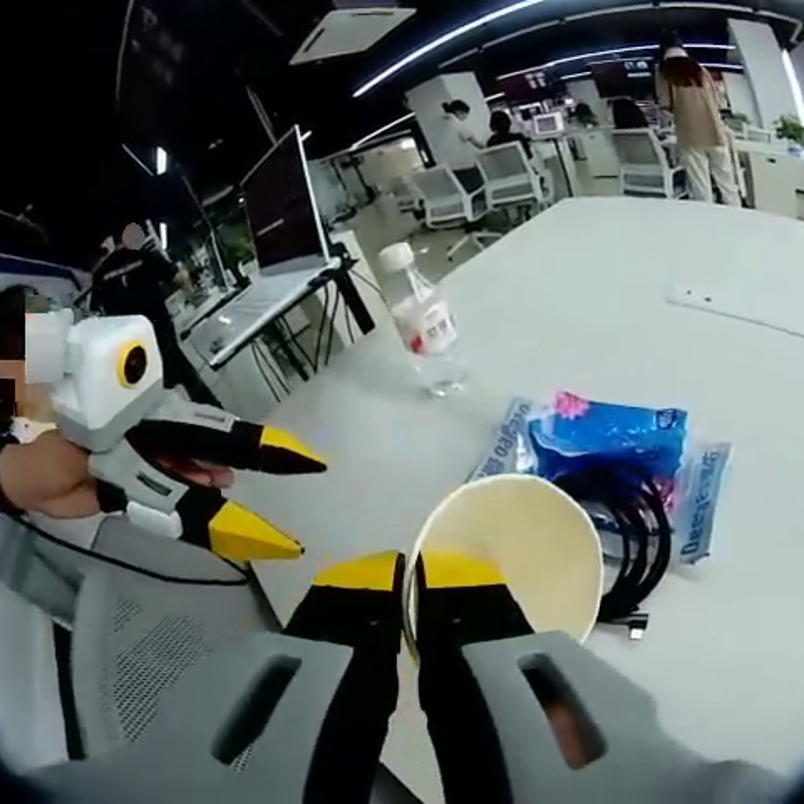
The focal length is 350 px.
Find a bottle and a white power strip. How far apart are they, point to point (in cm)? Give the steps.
Bottle: pixel (417, 305), depth: about 33.9 cm
White power strip: pixel (680, 293), depth: about 36.2 cm
Difference in the image plane: about 37.7 cm
Depth difference = 36.2 - 33.9 = 2.3 cm
Straight-line distance = sqrt(difference in the image plane^2 + depth difference^2) = sqrt(37.7^2 + 2.3^2) = 37.8 cm
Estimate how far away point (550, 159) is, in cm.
281.6
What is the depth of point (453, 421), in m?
0.37
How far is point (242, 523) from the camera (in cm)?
15.4
